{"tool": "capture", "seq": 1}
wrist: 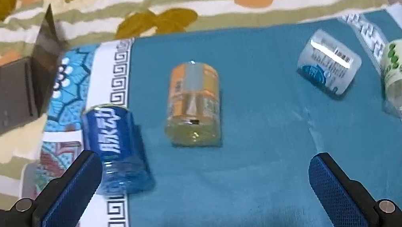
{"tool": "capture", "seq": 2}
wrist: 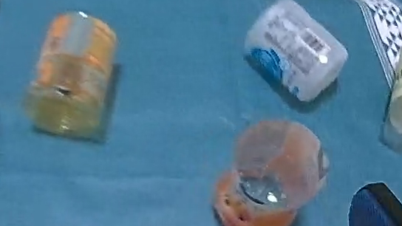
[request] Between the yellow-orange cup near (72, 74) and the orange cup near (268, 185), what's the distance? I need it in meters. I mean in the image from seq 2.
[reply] approx 0.157m
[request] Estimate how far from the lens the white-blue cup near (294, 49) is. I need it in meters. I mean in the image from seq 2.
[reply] Approximately 0.369m.
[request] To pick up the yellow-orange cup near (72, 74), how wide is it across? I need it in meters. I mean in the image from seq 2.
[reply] Just about 0.060m.
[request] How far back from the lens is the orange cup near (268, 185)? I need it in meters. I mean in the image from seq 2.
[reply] Its depth is about 0.263m.
